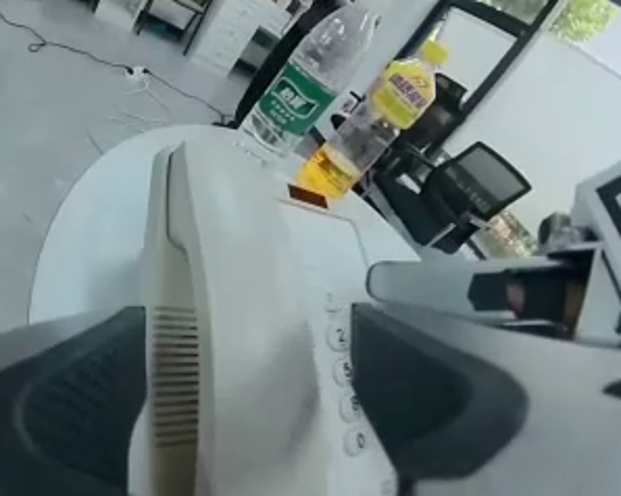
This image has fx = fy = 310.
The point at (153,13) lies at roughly 6.7 feet from the camera.
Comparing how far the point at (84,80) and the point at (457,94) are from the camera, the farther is the point at (457,94).
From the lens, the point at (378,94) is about 1.0 feet away.
